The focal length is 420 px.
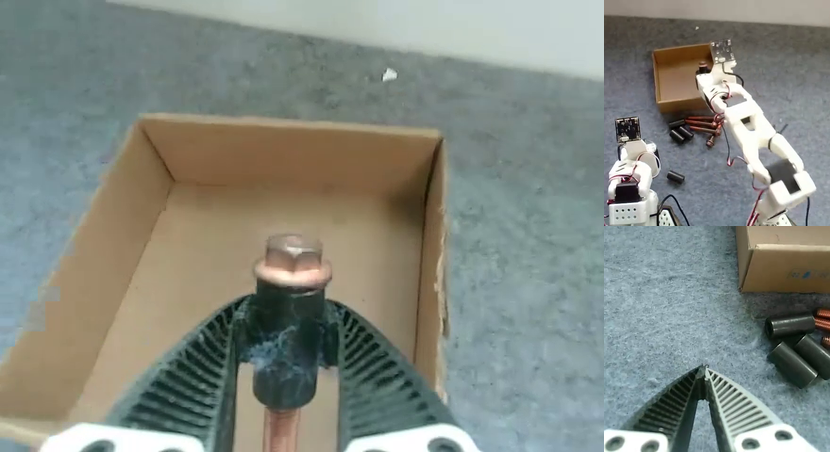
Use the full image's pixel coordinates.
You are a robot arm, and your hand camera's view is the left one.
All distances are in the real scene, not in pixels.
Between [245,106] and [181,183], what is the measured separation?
76 mm

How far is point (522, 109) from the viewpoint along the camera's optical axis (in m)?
0.261

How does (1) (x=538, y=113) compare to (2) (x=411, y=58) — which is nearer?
(1) (x=538, y=113)

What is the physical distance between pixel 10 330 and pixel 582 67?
36.3 centimetres

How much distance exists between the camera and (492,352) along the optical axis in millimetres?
189

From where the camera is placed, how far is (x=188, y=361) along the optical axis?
0.092m

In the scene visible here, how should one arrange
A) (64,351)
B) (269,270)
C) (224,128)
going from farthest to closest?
1. (224,128)
2. (64,351)
3. (269,270)

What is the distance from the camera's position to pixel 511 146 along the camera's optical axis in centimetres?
24.7

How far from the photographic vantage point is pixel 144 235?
231mm

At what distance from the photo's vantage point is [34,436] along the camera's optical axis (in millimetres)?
136

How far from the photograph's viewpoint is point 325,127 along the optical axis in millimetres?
197

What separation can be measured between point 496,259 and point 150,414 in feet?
0.592

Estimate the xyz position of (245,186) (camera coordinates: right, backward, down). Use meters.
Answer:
(-0.039, -0.247, -0.024)

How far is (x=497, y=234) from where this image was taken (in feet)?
0.719

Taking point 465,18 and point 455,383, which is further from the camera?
point 465,18

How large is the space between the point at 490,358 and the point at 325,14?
0.251m

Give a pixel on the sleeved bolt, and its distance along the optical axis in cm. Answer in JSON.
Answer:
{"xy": [285, 361], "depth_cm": 10.7}

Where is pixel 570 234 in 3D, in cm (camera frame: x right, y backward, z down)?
(12.9, -21.4, 0.4)
